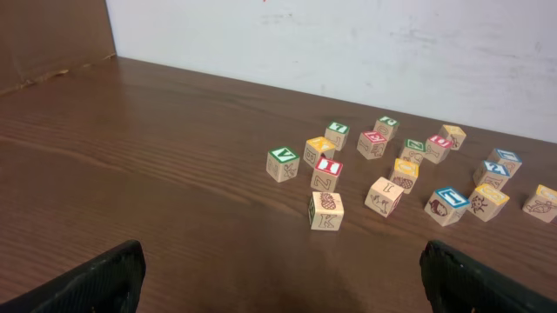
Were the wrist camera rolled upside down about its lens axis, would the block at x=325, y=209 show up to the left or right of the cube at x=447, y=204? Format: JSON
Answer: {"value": "right"}
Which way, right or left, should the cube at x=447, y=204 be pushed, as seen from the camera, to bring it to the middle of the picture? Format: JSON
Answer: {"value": "left"}
